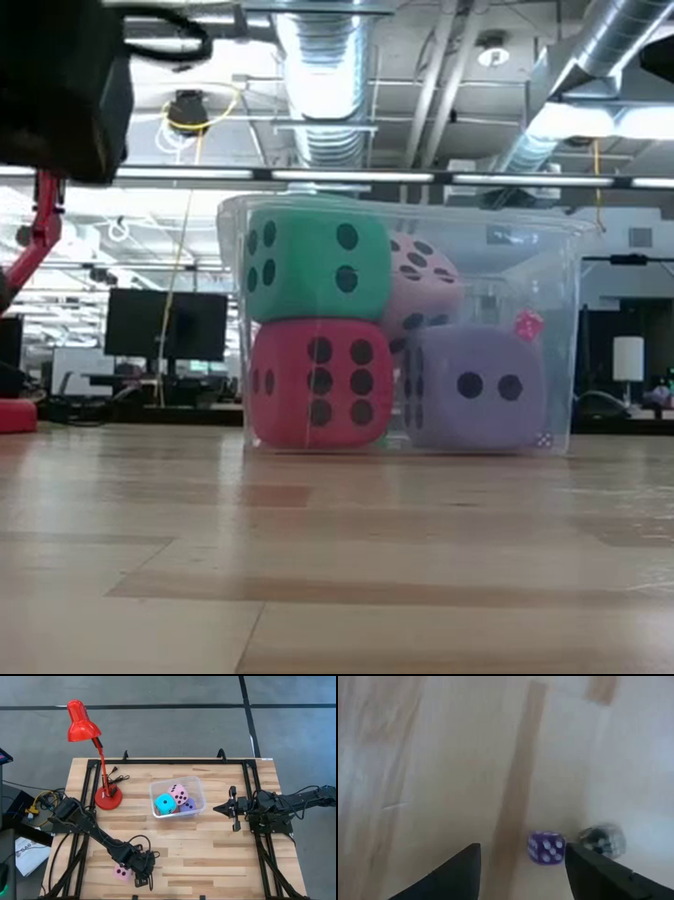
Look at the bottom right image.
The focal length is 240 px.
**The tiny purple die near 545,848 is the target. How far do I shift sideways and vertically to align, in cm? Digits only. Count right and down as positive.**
(+0.9, -0.3)

